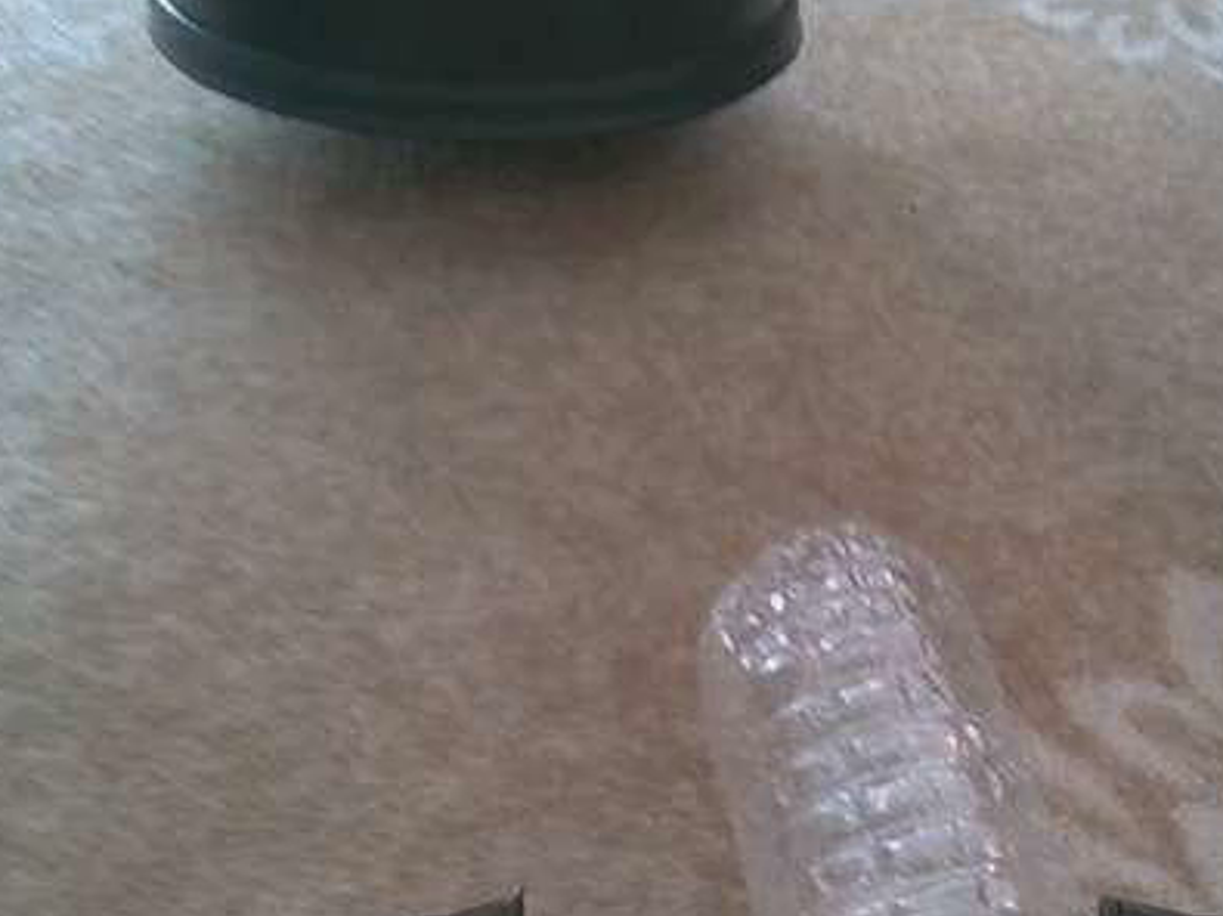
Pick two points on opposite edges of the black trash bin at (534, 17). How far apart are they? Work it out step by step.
Actual span ≈ 21.1 cm
Edge pixels: (150, 17), (800, 17)
Apparent span = 800 - 150 = 650 px
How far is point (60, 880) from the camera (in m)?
0.241
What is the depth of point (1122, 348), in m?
0.408
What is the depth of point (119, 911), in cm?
23.8
